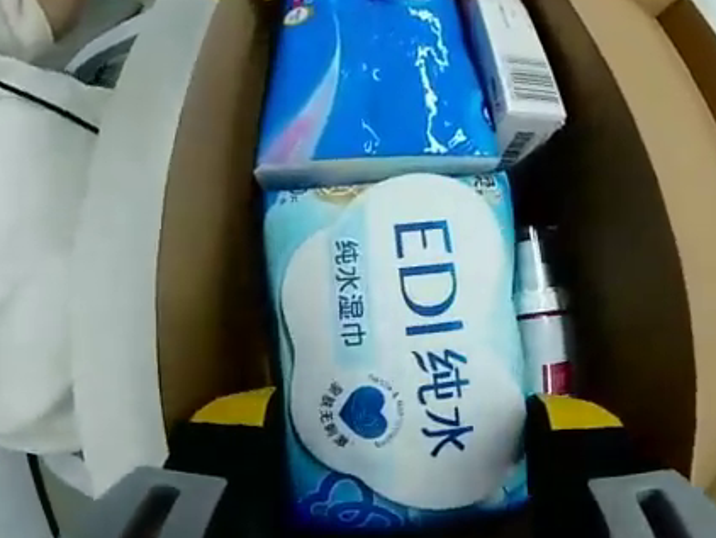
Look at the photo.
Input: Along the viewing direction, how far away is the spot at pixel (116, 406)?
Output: 163 mm.
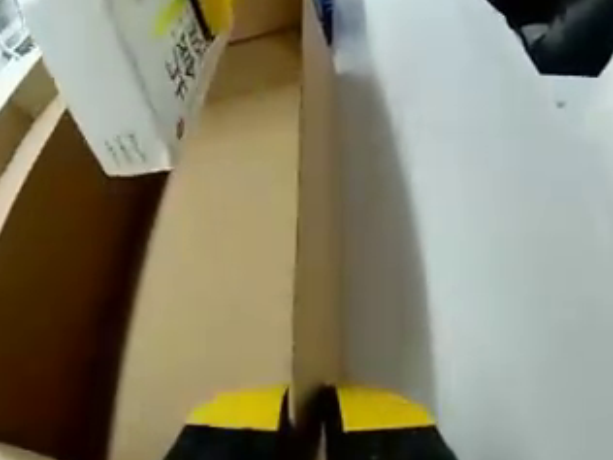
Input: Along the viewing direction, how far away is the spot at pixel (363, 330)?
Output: 188 mm.
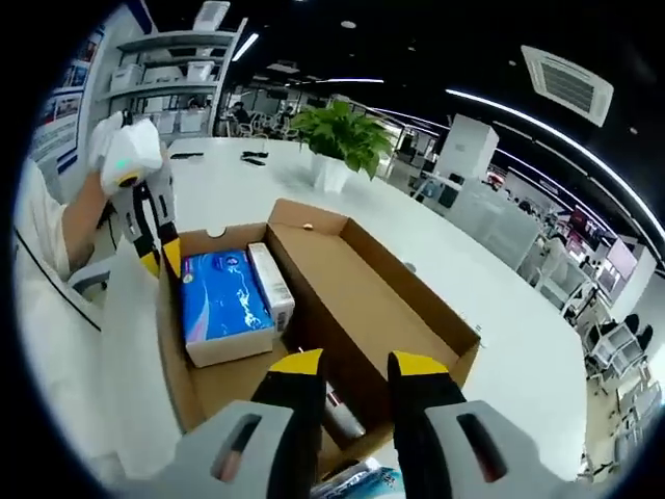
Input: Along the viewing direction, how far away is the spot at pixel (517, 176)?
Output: 4152 mm.
